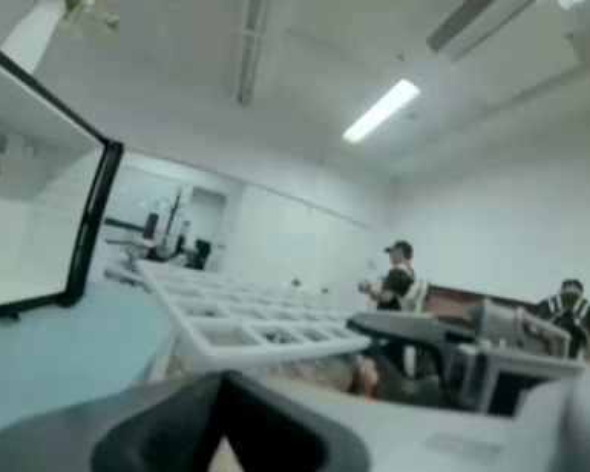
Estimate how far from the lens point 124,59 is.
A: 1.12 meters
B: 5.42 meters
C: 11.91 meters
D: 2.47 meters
D
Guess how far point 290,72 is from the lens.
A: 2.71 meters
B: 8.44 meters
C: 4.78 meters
A
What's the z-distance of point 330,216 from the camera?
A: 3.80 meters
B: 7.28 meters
A
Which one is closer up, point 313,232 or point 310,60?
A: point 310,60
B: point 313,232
A
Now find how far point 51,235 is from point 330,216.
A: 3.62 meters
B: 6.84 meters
A
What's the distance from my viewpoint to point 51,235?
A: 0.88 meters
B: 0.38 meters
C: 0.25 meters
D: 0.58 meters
B
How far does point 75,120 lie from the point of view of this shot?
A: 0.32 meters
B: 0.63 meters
A
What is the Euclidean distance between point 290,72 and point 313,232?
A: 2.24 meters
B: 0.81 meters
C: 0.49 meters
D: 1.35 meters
A
